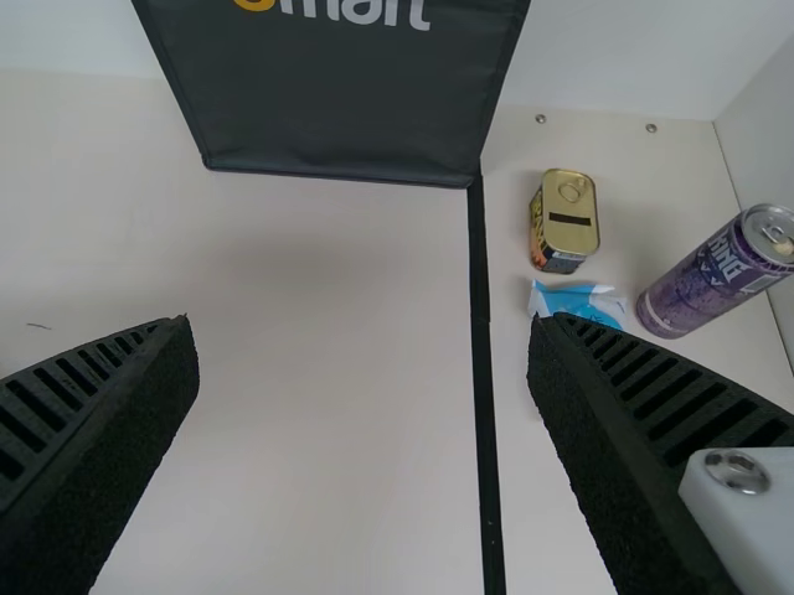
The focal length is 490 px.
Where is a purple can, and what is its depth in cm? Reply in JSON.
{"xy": [748, 254], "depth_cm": 35.3}
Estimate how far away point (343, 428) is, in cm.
42.0
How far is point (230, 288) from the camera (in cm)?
46.8
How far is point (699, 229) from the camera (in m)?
0.54
